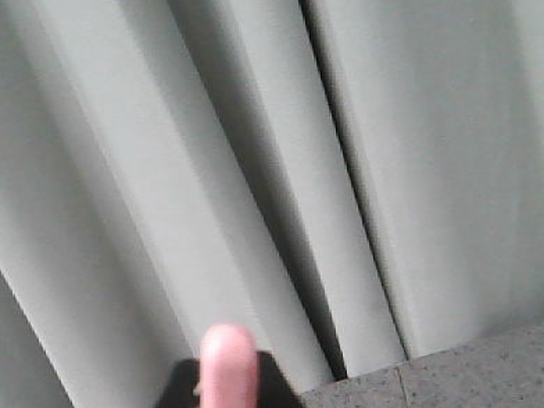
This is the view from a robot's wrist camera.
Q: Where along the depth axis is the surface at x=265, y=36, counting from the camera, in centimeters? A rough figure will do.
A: 39 cm
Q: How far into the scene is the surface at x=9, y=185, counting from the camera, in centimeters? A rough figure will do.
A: 44 cm
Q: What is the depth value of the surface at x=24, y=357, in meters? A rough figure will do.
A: 0.51 m
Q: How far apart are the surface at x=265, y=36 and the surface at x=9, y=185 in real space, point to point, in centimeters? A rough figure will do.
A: 19 cm
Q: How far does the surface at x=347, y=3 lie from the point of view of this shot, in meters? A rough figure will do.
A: 0.39 m
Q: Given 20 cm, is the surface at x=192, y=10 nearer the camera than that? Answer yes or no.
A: no
